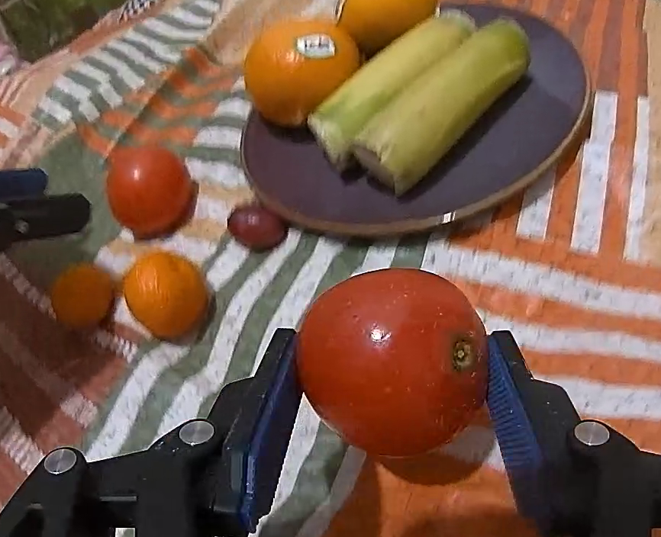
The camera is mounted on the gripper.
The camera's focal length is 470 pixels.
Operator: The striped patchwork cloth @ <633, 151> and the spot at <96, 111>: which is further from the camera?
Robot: Probably the spot at <96, 111>.
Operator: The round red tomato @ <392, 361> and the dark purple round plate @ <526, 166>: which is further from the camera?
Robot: Probably the dark purple round plate.
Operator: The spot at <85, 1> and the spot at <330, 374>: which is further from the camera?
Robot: Probably the spot at <85, 1>.
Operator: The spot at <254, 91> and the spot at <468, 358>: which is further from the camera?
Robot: Probably the spot at <254, 91>.
